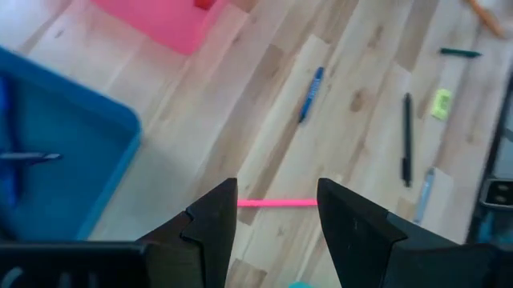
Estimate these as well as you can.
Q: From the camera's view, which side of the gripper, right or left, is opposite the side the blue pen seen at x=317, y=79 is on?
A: left
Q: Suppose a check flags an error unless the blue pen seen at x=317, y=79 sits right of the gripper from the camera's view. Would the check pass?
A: yes
